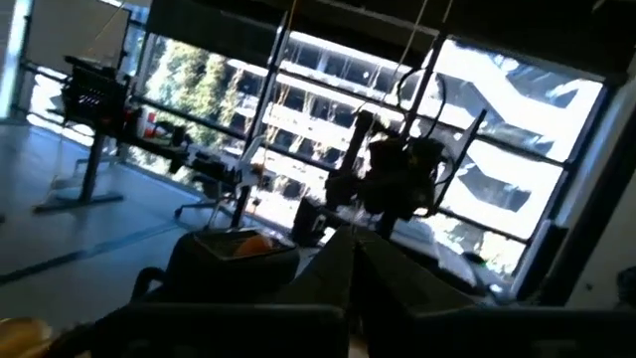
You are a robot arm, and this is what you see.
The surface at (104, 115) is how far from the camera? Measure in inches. Roughly 84.8 in
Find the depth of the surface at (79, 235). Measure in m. Roughly 2.336 m
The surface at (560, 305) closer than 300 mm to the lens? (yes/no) No
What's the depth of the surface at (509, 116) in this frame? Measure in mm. Roughly 3357 mm
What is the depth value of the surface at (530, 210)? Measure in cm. Roughly 353.0 cm
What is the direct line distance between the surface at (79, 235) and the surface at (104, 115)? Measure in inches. Roughly 36.0 in
